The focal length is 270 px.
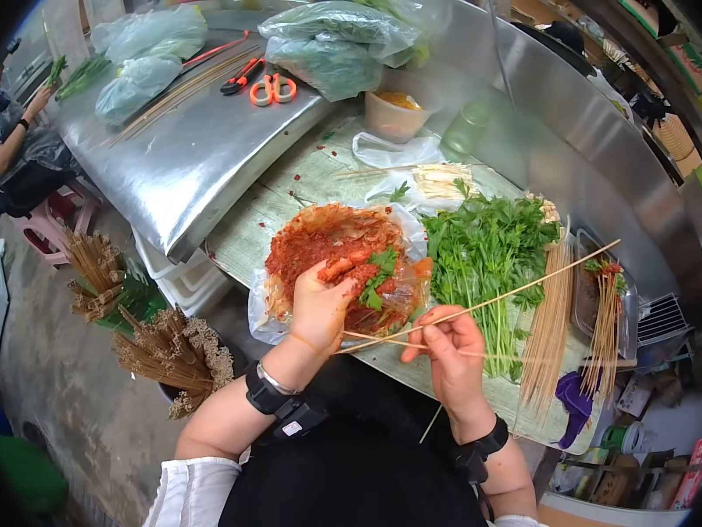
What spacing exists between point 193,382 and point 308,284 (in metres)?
0.52

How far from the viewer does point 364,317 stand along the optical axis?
0.40m

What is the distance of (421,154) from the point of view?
0.52 meters

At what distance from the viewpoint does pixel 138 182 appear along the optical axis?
31.1cm

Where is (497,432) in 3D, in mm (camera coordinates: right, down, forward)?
(177, 206, 246)

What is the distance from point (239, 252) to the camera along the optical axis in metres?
0.42

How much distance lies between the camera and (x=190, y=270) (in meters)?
0.74

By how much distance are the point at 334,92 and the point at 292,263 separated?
1.015 ft

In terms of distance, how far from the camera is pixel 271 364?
26.8 centimetres

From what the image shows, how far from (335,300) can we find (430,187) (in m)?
0.32

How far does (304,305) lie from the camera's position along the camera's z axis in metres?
0.28

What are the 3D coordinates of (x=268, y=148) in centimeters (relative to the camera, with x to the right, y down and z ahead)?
(-13.0, -17.9, 38.3)

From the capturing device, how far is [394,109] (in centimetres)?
46.3

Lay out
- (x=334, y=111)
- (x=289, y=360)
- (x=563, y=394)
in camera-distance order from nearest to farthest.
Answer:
1. (x=289, y=360)
2. (x=563, y=394)
3. (x=334, y=111)

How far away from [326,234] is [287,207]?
0.10 m

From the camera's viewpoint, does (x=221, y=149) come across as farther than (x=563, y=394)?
No

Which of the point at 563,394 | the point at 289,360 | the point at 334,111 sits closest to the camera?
the point at 289,360

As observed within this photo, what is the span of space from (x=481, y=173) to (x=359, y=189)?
32.5cm

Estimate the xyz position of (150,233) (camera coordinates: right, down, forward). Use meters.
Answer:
(-0.271, -0.040, 0.289)

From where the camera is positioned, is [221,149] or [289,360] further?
[221,149]

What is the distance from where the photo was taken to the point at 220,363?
51.6cm

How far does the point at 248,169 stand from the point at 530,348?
0.59 metres

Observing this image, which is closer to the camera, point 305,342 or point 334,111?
point 305,342
